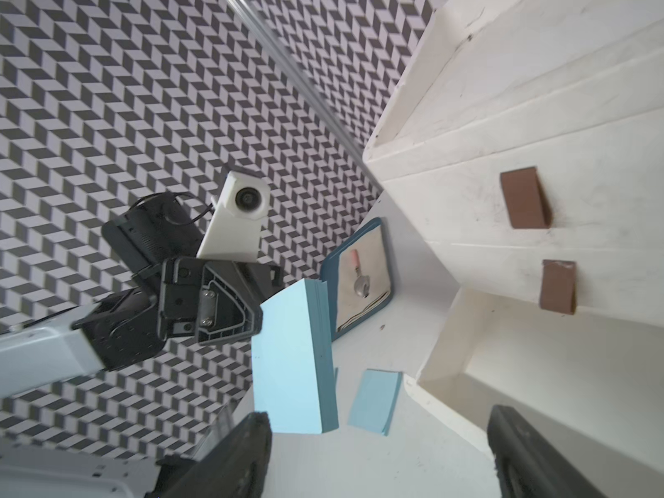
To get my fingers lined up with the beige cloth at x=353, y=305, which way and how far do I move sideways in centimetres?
1.7cm left, more or less.
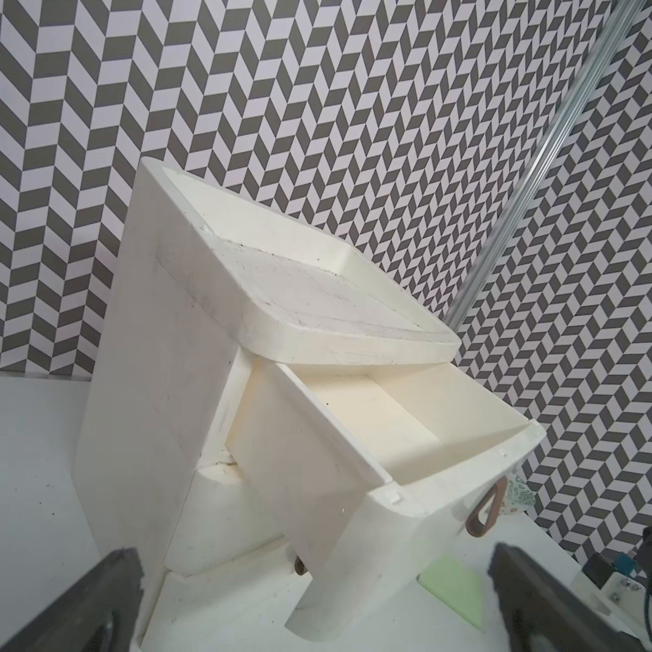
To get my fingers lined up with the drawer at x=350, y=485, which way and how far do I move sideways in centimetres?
2.1cm right, more or less.
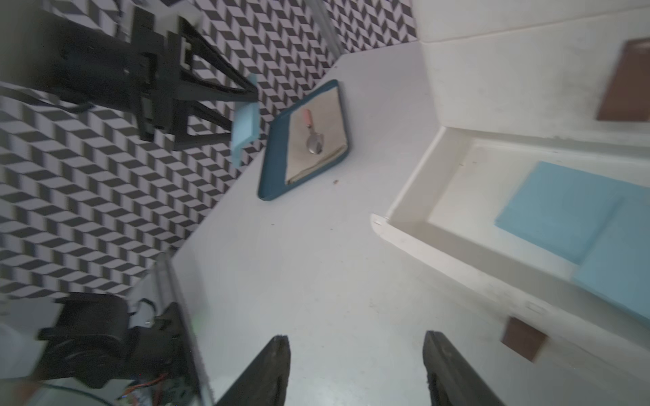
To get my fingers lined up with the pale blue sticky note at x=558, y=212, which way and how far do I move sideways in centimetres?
18.3cm right, more or less.
